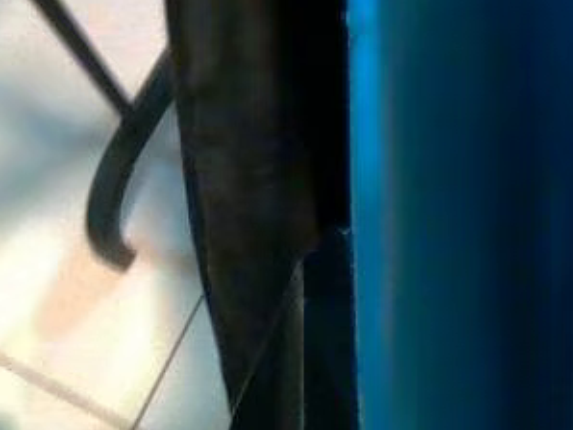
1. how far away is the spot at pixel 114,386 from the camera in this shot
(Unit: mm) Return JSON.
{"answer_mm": 753}
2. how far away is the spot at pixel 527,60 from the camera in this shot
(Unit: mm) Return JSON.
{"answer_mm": 53}
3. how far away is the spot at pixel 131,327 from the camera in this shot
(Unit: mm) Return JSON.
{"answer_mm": 768}
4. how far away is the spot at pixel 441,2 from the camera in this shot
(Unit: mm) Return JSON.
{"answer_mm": 54}
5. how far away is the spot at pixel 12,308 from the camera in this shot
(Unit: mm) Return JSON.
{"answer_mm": 786}
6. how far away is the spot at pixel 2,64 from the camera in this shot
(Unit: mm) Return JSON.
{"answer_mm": 871}
